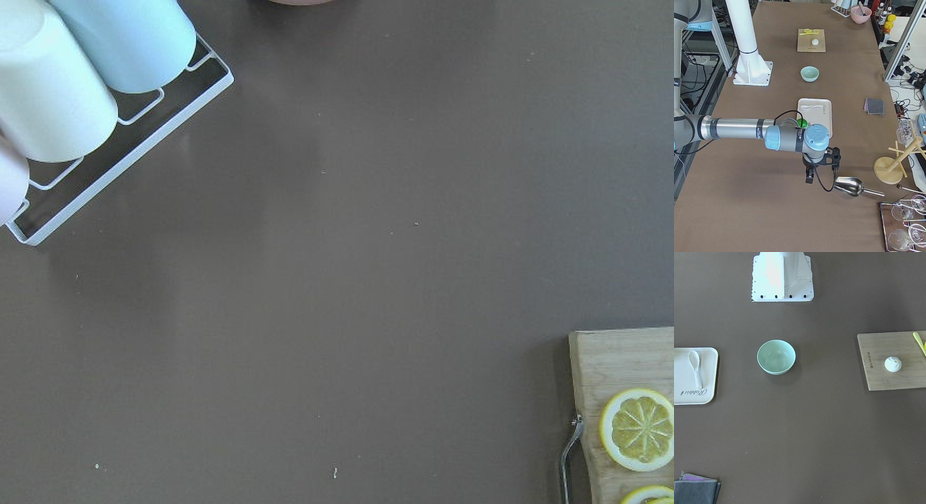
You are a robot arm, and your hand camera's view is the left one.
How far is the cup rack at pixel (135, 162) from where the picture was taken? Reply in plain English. From the lens, the cup rack at pixel (135, 162) is about 42.0 centimeters away.
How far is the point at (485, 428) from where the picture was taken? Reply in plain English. From the lens, the point at (485, 428) is about 37.6 centimeters away.
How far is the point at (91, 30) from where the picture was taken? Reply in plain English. From the lens, the point at (91, 30) is about 29.8 centimeters away.
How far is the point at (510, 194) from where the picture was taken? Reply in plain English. From the lens, the point at (510, 194) is about 40.5 centimeters away.
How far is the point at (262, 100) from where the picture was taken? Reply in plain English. From the lens, the point at (262, 100) is about 42.6 centimeters away.
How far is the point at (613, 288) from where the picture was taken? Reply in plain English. From the lens, the point at (613, 288) is about 39.0 centimeters away.
